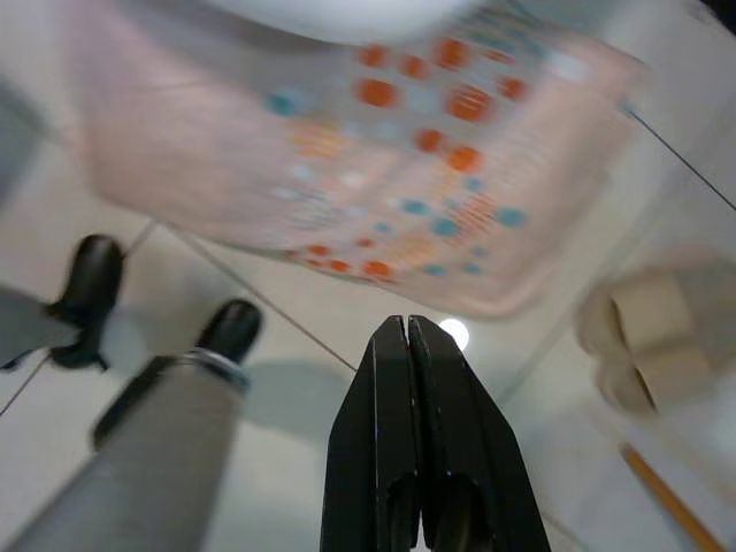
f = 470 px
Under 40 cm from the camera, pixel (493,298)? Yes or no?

No.

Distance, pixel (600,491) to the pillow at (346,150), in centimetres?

Straight line: 73.1 cm.

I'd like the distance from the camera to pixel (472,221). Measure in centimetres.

About 60.4 cm.

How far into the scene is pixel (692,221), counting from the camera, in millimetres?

I'd estimate 825 mm.

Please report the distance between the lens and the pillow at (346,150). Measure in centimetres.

53.5 cm from the camera.

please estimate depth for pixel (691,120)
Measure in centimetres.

Around 86.3 cm.

